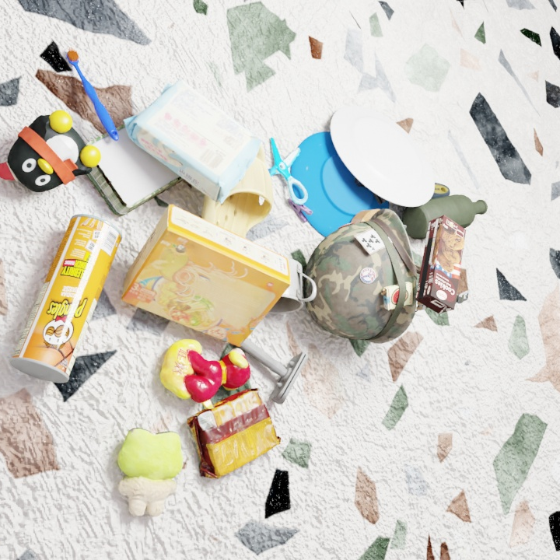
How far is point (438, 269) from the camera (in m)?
1.076
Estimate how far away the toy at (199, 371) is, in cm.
103.5
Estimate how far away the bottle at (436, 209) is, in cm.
140.8
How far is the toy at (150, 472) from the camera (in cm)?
95.9
